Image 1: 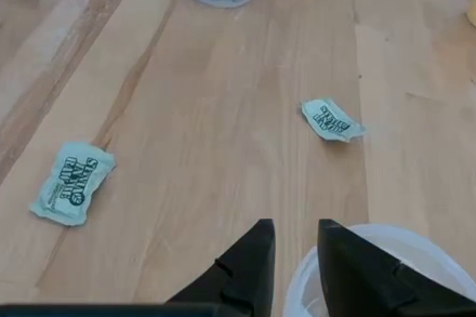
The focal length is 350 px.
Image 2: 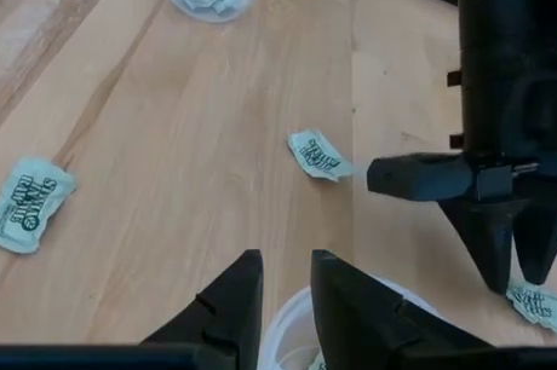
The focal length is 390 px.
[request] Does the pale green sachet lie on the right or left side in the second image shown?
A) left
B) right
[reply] A)
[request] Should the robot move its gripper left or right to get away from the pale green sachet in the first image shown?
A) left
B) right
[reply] B)
